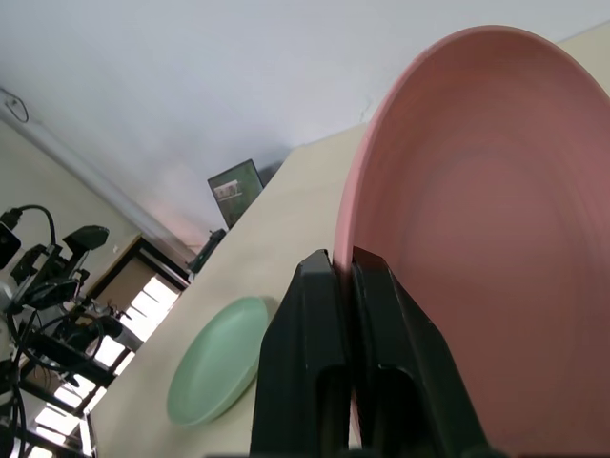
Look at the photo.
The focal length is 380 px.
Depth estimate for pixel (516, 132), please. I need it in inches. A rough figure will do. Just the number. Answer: 6
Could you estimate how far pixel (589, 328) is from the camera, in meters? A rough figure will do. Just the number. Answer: 0.16
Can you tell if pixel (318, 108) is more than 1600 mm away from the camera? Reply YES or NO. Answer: NO.
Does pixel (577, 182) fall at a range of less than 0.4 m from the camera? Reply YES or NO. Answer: YES.
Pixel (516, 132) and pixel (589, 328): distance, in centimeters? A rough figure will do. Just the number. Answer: 9
